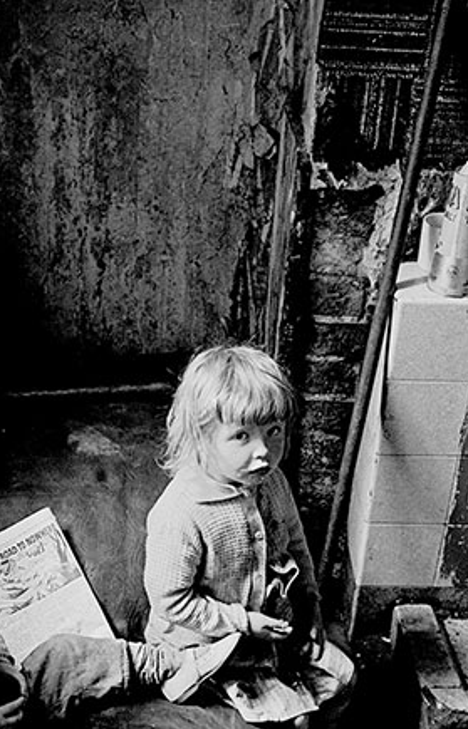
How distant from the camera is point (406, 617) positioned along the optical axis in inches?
98.5

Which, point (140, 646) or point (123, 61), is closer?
point (140, 646)

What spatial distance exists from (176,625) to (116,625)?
26 cm

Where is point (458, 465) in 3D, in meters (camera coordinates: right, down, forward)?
(0.53, 0.24, 2.41)

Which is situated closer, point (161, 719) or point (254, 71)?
point (161, 719)

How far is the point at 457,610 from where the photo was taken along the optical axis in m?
2.59

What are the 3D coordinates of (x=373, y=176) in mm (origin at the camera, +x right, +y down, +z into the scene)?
(307, -412, 2326)

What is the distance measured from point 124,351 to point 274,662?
4.15 feet

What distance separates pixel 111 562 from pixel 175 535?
0.46 m

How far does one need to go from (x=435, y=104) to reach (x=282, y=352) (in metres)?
0.67

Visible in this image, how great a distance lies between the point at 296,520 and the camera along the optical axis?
2.13 metres

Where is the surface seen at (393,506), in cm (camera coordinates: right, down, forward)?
(38, 34, 245)

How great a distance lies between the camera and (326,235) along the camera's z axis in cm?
239

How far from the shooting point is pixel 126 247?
2835 millimetres

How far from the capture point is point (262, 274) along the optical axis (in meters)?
2.84

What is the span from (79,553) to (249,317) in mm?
928

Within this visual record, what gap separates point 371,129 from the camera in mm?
2258

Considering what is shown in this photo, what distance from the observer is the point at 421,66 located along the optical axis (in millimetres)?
2205

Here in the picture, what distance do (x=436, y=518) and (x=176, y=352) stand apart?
94 cm

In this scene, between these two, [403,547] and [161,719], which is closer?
[161,719]

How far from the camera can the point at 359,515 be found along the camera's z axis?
2549 mm
